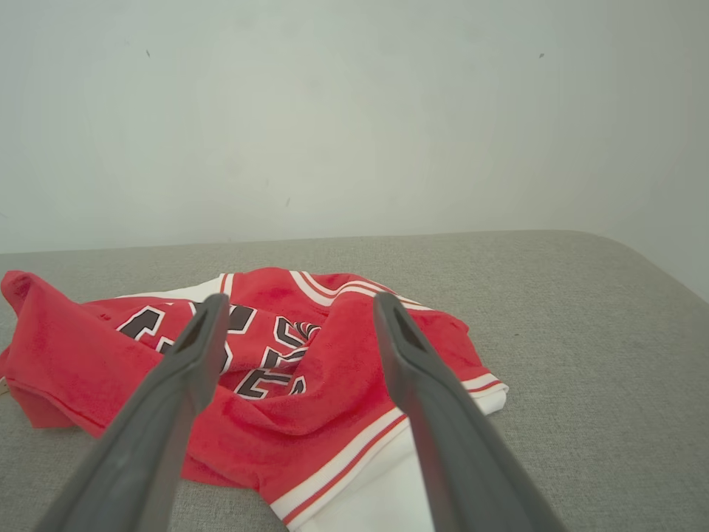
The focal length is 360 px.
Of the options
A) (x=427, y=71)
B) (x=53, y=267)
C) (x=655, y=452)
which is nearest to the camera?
(x=655, y=452)

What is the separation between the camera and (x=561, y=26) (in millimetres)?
495

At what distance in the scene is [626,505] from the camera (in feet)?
0.657

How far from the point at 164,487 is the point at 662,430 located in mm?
292

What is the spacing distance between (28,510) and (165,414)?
0.741ft

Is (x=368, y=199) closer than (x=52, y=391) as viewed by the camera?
No

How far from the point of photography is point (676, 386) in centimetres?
26.9

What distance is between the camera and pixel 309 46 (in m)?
0.496

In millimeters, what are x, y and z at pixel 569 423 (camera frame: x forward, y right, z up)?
(241, 134, -98)

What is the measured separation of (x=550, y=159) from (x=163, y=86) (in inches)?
23.53

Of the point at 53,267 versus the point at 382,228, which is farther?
the point at 382,228

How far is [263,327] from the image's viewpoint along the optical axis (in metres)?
0.249

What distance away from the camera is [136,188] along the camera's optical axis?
589mm

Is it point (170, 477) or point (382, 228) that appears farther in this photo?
point (382, 228)

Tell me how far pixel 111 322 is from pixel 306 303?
0.146m

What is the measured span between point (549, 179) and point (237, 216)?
511 mm

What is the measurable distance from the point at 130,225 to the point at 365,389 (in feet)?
1.941

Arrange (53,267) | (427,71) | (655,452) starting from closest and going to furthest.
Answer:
(655,452)
(53,267)
(427,71)

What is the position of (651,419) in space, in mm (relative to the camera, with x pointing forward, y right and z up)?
(245, 188, -97)

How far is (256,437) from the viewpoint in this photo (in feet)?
0.671

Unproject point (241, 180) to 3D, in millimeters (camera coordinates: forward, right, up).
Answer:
(588, -188, 142)

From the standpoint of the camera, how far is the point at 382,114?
54.5 cm

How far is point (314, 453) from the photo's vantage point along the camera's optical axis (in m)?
0.206
